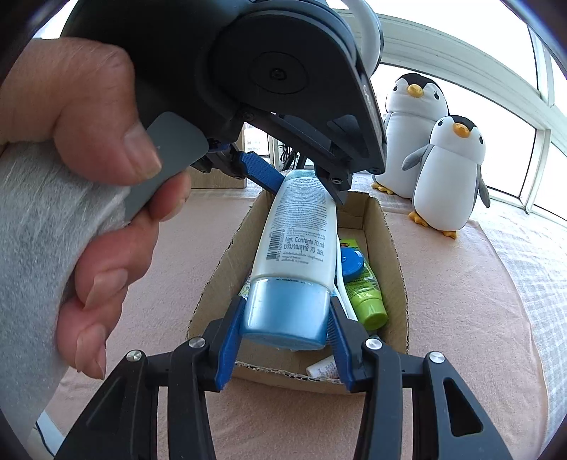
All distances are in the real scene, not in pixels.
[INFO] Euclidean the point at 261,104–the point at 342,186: 8 centimeters
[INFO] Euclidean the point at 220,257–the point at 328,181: 23 centimeters
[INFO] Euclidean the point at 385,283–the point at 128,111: 24 centimeters
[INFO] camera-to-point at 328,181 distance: 12 centimeters
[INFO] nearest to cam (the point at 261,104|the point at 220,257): the point at 261,104
